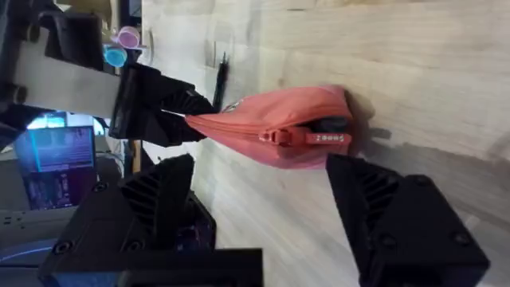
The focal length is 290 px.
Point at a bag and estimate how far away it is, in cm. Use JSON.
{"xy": [285, 127], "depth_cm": 23.7}
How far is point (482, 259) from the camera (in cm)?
9.6
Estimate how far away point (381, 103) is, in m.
0.249
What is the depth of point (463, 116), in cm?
19.7
